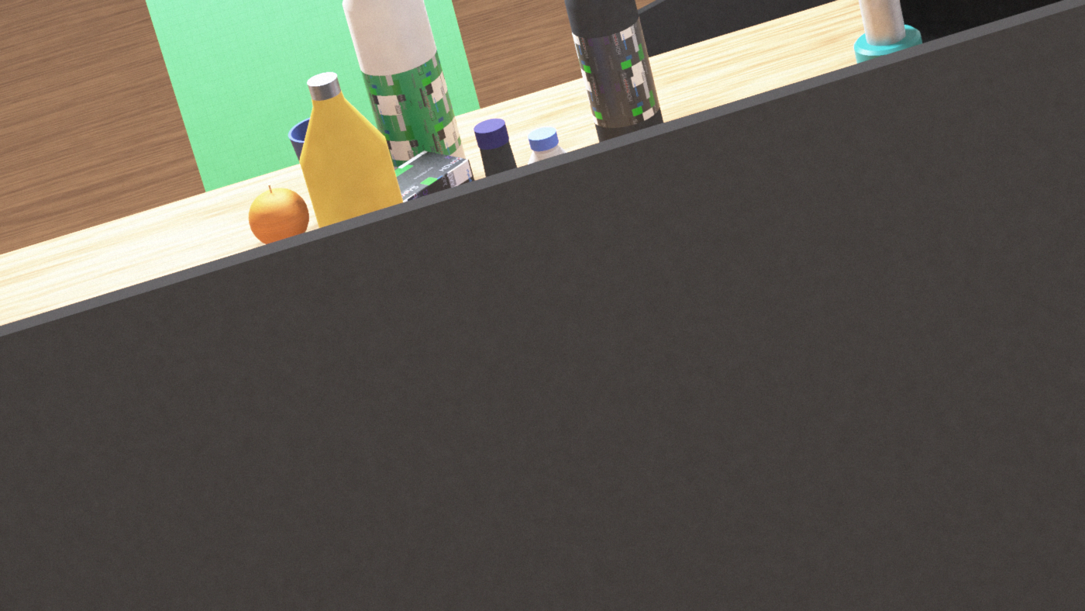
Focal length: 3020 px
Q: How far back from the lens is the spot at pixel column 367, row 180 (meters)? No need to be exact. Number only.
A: 3.0
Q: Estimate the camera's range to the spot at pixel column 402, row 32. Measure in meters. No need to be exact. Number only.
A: 3.3
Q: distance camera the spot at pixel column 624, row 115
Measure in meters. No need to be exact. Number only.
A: 3.3
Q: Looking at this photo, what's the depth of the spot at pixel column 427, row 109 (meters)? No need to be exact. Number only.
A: 3.4
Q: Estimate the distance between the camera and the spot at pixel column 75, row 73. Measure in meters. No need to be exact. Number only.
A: 6.7
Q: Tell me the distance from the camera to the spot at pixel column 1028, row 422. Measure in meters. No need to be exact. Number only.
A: 2.6
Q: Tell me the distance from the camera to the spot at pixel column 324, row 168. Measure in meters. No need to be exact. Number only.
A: 2.9
